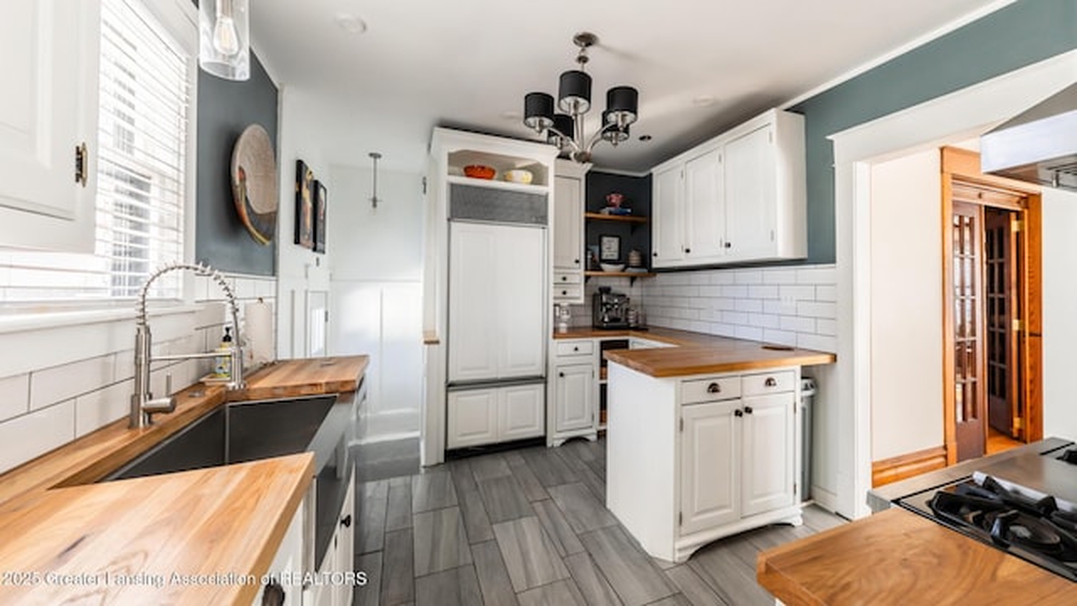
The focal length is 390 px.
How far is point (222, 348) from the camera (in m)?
1.509
